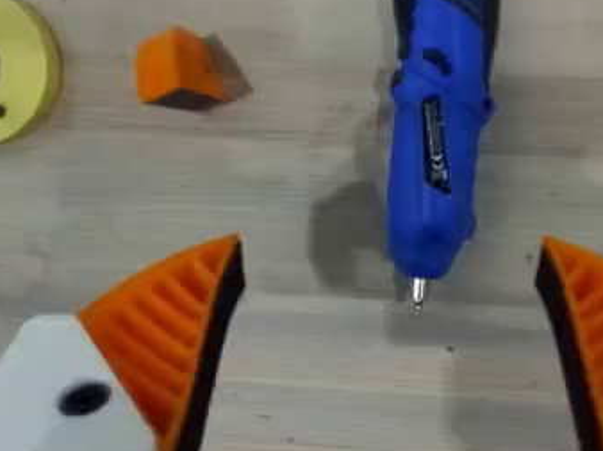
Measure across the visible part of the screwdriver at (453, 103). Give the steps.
Actual span ≈ 5.2 cm
Endpoints: (393, 102), (491, 105)
Span in the image = sqrt((491 - 393)^2 + (105 - 102)^2) = 98 px
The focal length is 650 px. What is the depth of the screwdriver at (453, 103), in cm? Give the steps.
Distance = focal length * actual span / span in the image = 650 * 5.2 / 98 = 34.5 cm
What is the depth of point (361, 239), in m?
0.383
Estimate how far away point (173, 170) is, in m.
0.381
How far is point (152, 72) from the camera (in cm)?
30.0
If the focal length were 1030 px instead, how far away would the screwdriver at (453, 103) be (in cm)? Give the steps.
Distance = focal length * actual span / span in the image = 1030 * 5.2 / 98 = 54.7 cm
